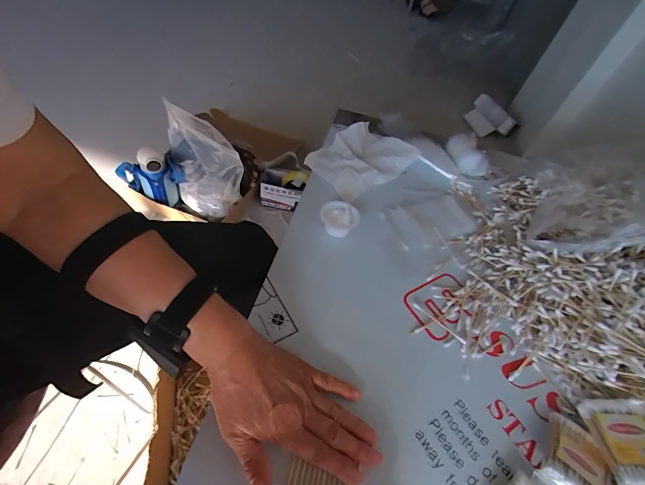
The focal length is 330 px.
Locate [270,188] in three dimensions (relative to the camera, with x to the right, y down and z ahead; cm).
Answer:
(-16.8, -17.4, 105.0)

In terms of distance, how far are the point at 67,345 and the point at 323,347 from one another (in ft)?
0.84

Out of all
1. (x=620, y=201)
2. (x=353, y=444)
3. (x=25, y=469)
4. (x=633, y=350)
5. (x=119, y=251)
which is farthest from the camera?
(x=25, y=469)

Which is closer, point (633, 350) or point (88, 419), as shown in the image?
point (633, 350)

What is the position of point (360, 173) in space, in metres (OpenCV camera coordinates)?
(0.062, -0.113, 0.537)

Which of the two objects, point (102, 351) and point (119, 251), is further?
point (102, 351)

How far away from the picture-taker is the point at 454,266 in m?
0.46

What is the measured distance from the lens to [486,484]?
0.30 meters

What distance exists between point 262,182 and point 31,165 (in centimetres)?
82.7

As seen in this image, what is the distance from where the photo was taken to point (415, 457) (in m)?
0.31

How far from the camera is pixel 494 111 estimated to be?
158.5 centimetres

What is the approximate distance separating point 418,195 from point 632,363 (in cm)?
32.8

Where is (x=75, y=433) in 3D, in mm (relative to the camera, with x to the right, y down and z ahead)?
(-490, 377, 648)

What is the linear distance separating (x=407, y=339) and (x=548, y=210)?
0.985 ft

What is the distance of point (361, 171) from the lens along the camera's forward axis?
0.54 metres

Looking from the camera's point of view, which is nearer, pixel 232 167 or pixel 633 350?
pixel 633 350

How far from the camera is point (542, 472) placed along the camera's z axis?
0.963 ft

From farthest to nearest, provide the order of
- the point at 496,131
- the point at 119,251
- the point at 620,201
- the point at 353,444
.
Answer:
the point at 496,131 → the point at 620,201 → the point at 353,444 → the point at 119,251

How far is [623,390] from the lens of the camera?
34.3 cm

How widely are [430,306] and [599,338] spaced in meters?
0.18

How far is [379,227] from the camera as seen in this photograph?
0.49m

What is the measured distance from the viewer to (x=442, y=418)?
1.104ft

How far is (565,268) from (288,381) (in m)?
0.35
